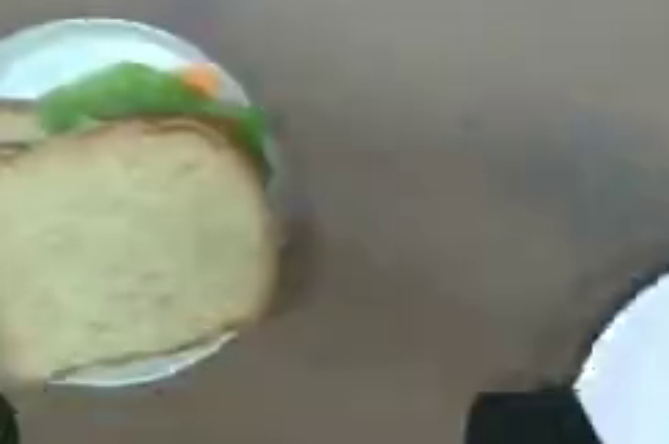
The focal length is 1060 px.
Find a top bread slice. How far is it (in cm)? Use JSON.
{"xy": [122, 239], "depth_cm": 47.5}
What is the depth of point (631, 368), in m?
0.522
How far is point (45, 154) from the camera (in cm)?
47.3
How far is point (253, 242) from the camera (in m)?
0.479
